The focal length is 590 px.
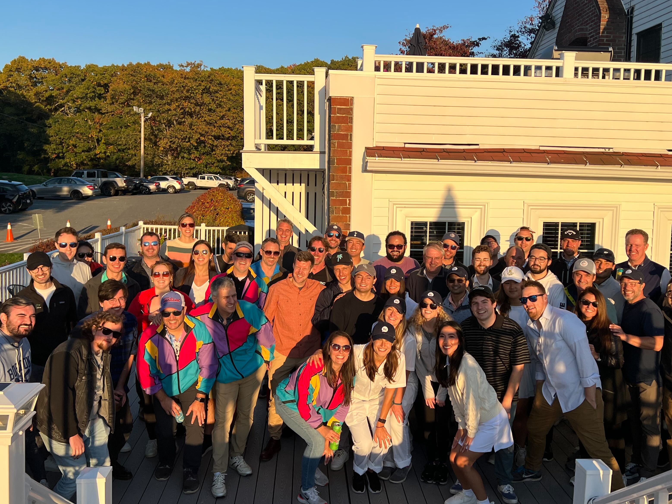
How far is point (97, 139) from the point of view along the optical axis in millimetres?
49065

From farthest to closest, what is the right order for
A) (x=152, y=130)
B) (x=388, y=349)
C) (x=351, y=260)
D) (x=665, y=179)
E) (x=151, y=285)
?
1. (x=152, y=130)
2. (x=665, y=179)
3. (x=151, y=285)
4. (x=351, y=260)
5. (x=388, y=349)

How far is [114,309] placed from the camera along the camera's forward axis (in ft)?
14.6

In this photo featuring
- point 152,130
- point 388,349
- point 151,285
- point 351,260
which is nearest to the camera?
point 388,349

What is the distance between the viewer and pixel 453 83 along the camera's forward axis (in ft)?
26.4

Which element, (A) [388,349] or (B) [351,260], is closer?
(A) [388,349]

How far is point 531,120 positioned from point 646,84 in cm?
165

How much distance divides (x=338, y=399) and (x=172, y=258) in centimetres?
292

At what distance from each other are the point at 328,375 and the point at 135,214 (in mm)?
27702

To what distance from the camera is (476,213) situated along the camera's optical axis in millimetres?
8134

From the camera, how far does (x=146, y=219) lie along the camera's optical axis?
27.5 m

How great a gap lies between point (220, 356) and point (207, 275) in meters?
1.13

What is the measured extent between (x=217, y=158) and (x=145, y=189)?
1125 cm

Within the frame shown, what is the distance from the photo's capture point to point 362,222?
26.4ft

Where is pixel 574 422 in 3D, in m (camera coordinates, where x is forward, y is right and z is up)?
(4.38, 1.78, -1.26)

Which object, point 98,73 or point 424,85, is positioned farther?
point 98,73

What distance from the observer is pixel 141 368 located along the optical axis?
4487 millimetres

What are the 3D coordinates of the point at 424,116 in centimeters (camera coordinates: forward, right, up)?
(809, 123, 189)

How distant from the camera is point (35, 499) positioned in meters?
2.34

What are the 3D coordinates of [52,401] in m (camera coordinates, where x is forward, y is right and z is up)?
(3.81, -1.80, -0.95)

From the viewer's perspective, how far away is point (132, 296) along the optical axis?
565 centimetres

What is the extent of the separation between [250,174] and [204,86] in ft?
152

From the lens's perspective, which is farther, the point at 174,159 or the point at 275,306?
the point at 174,159
